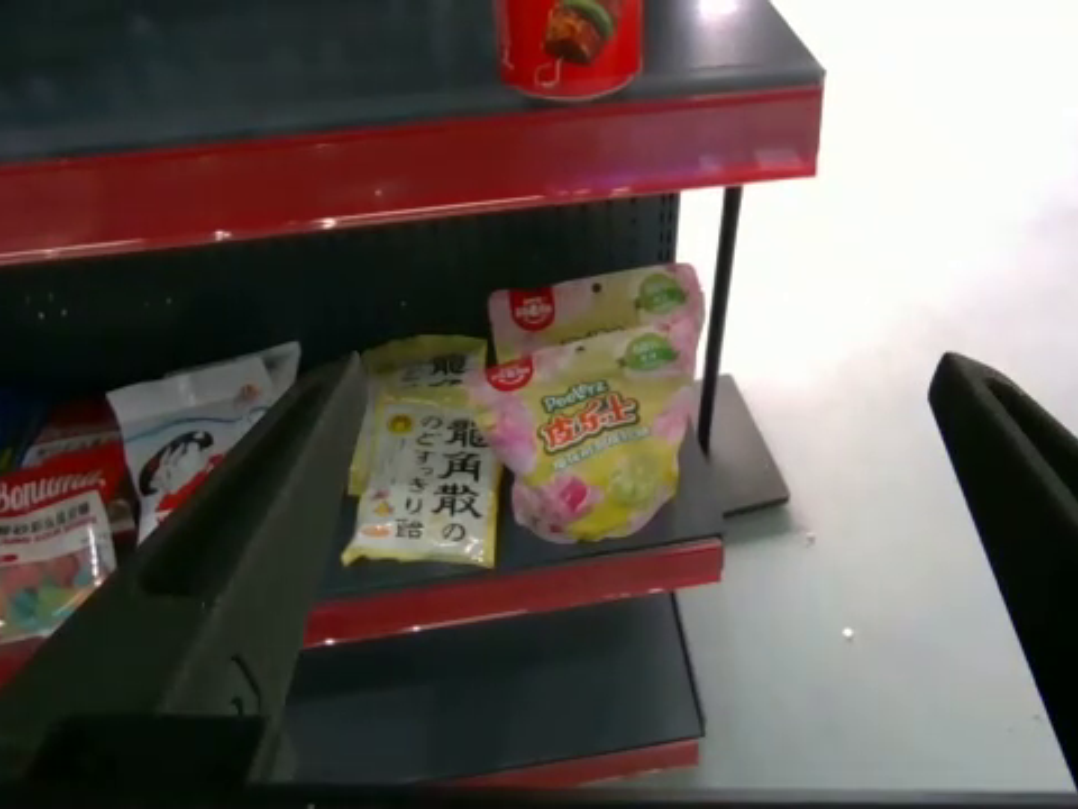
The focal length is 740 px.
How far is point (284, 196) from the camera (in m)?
0.32
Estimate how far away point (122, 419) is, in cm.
68.7
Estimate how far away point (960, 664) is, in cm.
117.3
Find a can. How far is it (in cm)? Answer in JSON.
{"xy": [569, 37], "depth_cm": 29.8}
